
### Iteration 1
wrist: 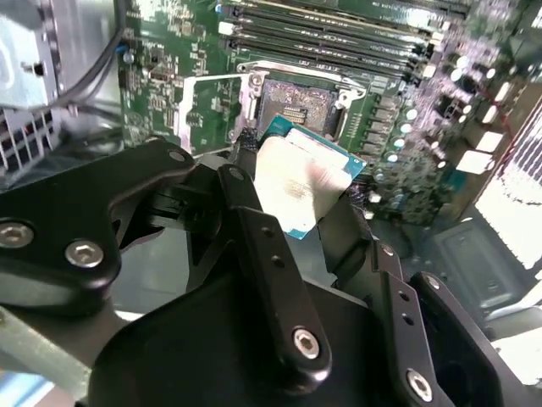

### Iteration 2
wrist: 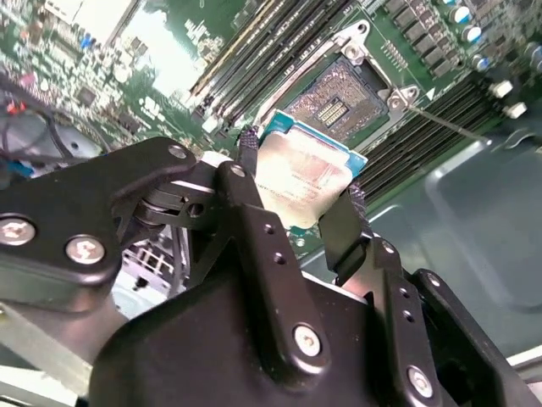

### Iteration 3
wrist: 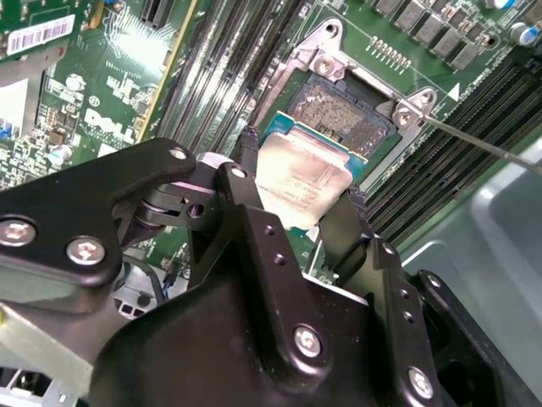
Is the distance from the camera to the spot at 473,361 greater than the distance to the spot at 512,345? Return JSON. {"estimate": false}
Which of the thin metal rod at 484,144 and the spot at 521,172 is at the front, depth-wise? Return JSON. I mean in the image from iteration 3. {"estimate": "thin metal rod at 484,144"}
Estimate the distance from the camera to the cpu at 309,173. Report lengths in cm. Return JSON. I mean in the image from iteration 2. {"estimate_cm": 14.4}
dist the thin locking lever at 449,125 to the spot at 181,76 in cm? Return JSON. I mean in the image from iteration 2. {"estimate_cm": 18.9}
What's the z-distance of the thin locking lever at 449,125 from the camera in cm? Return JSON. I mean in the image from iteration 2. {"estimate_cm": 23.6}
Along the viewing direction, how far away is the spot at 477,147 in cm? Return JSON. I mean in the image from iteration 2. {"estimate_cm": 24.4}
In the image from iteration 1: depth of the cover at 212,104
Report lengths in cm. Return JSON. {"estimate_cm": 27.6}
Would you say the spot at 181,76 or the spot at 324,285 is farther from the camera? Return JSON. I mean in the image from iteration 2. {"estimate": "spot at 181,76"}
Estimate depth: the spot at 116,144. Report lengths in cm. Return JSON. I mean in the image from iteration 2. {"estimate_cm": 25.6}
